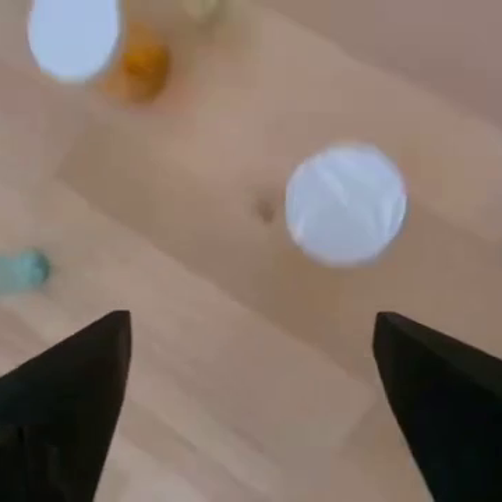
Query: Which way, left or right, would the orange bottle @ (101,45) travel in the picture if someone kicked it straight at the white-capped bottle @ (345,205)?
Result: right
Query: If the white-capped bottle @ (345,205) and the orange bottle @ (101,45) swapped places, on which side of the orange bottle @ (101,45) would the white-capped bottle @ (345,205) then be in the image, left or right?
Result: left
